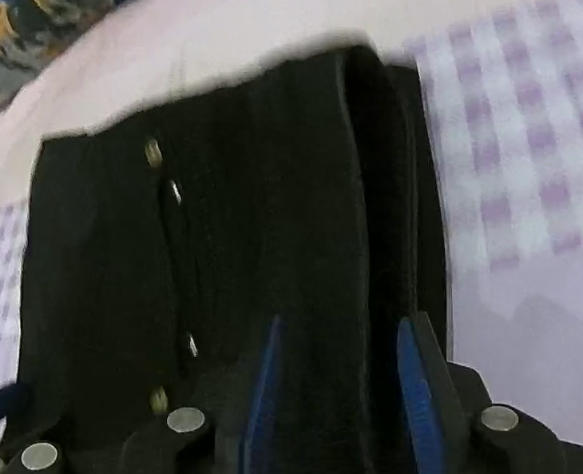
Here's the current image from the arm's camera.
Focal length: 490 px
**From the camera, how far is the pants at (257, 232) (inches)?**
Somewhere near 7.3 in.

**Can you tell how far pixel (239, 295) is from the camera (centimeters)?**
Looks like 19.4 cm.

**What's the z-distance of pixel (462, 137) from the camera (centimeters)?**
The camera is 21.0 cm from pixel (462, 137).

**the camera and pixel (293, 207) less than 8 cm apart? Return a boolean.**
false

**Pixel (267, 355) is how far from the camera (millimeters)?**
Depth: 100 mm.

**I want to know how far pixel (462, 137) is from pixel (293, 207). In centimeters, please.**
That's roughly 9.1 cm.

